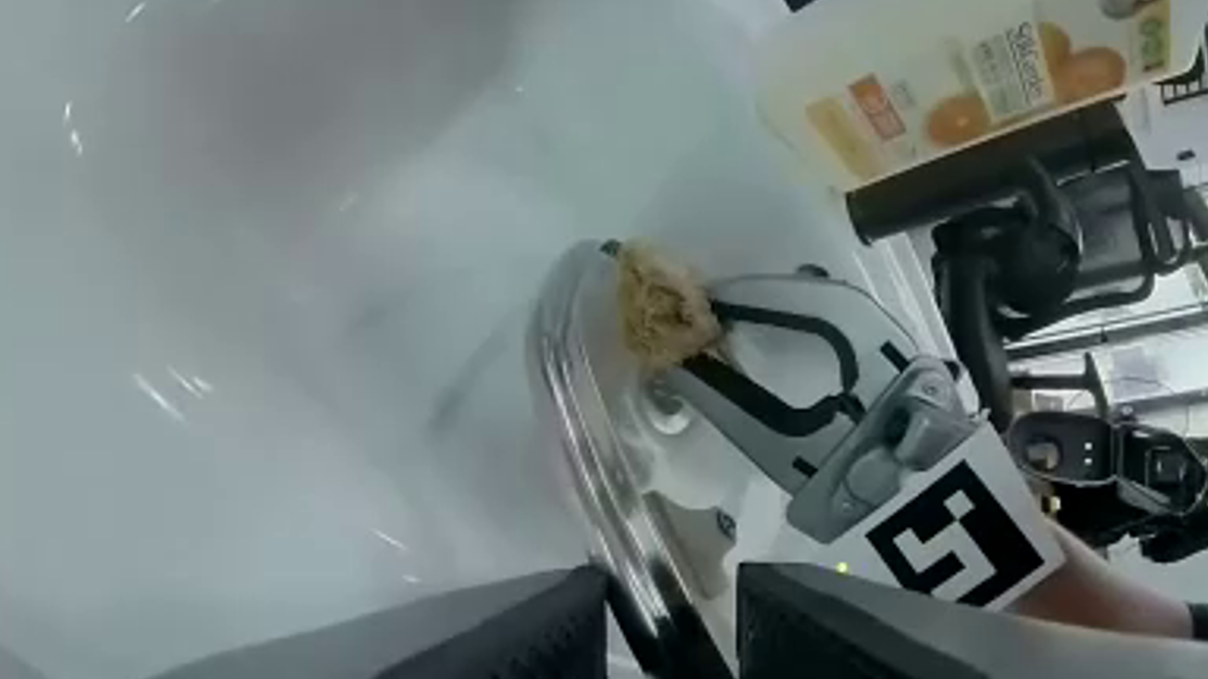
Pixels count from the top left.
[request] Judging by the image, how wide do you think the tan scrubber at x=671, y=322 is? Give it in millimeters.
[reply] about 37 mm
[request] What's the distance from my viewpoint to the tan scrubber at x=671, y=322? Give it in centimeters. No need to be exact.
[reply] about 21 cm
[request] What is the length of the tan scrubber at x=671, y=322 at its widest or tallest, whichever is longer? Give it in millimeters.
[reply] about 55 mm
